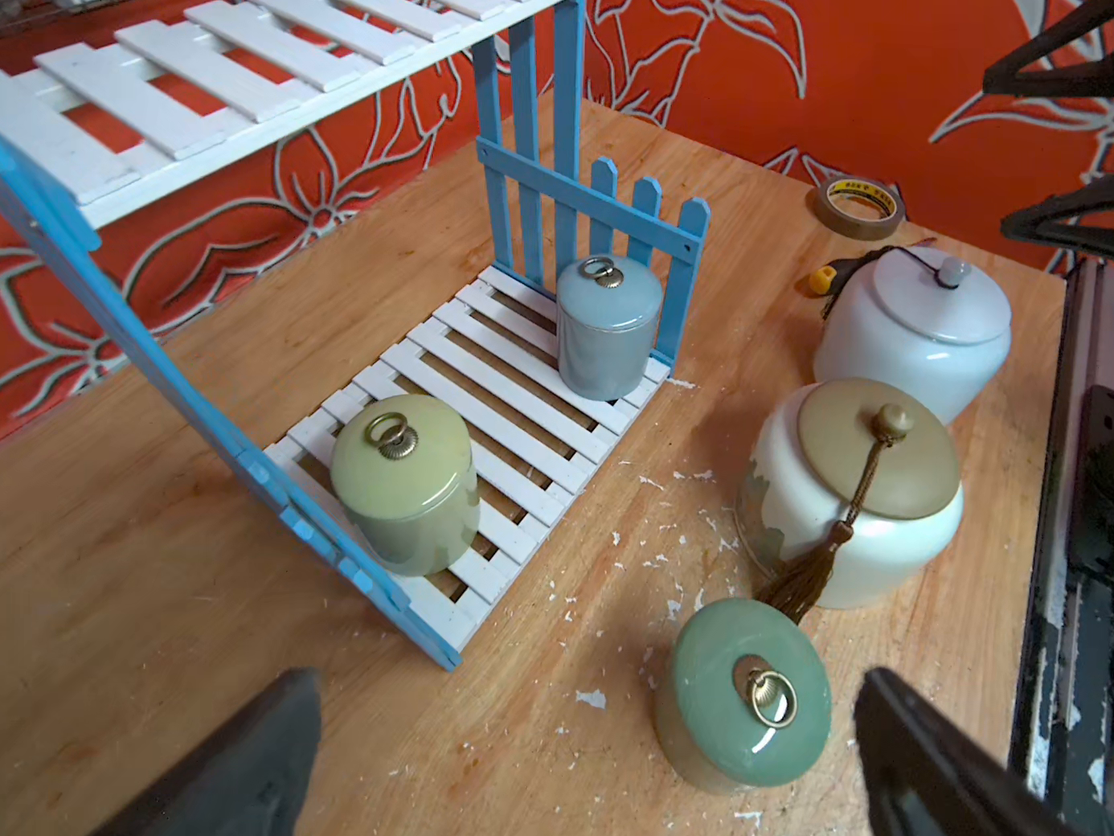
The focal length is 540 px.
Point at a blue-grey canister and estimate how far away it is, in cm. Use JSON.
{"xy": [607, 286], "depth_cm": 39.9}
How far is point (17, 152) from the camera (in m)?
0.158
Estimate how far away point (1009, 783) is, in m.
0.065
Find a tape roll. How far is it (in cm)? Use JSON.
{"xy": [870, 229], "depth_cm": 62.9}
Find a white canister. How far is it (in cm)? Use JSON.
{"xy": [918, 329], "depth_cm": 39.2}
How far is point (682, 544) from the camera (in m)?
0.402
